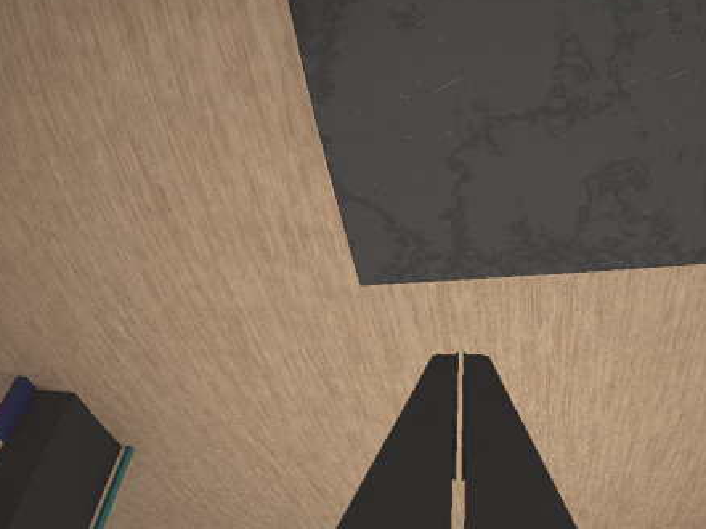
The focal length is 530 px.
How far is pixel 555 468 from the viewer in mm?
2066

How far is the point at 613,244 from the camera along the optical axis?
423 millimetres

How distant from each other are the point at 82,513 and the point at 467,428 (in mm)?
2846

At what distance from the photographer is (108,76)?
128.2cm

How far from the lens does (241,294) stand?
5.552ft

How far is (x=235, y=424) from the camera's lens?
2.221 m

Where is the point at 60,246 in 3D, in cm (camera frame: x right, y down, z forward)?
(-107.0, -6.8, 172.9)

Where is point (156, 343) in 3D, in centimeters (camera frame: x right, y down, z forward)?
(-77.4, 29.9, 196.0)

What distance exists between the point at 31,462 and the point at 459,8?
2599 millimetres

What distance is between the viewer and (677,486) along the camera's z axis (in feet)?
6.799

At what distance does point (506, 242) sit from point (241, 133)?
102.7 cm

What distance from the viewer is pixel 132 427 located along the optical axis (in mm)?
2462

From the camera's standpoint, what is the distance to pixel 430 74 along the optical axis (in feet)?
1.201

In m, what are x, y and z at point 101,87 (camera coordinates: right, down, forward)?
(-0.712, -0.477, 1.306)

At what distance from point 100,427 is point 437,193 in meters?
2.678

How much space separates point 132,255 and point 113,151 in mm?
386

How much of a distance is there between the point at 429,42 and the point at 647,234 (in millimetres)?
251

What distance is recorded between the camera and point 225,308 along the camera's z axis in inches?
68.94
